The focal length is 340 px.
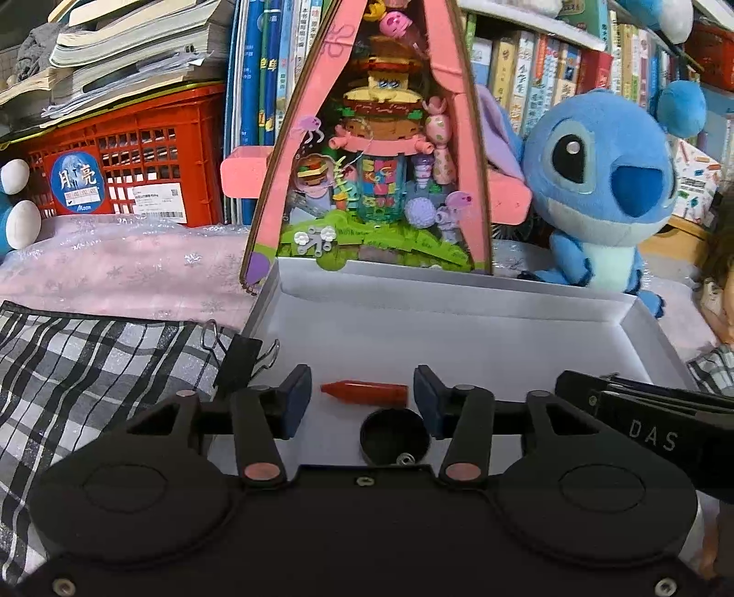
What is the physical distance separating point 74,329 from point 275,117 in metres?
0.239

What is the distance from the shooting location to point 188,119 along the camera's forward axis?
238 mm

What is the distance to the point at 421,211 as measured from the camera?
0.701 ft

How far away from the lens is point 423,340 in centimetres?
21.1

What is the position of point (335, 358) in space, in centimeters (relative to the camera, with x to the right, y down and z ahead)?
(-1.7, 4.0, 19.5)

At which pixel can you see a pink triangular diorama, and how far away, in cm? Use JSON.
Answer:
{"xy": [380, 175], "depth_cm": 20.9}

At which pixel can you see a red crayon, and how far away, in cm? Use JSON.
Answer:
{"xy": [367, 394], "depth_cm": 17.2}

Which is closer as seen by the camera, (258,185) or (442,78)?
(442,78)

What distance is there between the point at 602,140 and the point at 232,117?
297 millimetres

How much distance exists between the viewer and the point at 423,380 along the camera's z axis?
4.72 inches

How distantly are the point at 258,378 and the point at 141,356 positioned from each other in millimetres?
83

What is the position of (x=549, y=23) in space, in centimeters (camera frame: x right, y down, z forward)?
(17.3, -24.7, 21.1)

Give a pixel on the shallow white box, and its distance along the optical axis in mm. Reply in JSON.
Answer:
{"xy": [458, 303], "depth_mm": 230}

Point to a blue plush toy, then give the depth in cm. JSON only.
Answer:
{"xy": [600, 184], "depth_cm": 18.4}

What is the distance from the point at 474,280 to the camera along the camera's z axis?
226 mm

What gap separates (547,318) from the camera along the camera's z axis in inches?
9.31

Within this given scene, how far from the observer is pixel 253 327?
0.595 ft

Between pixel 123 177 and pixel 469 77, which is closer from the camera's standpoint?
pixel 469 77

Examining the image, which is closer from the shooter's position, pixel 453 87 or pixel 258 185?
pixel 453 87

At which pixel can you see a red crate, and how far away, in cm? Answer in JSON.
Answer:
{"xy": [124, 156], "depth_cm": 26.0}

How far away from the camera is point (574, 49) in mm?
231

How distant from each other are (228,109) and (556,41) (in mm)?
323
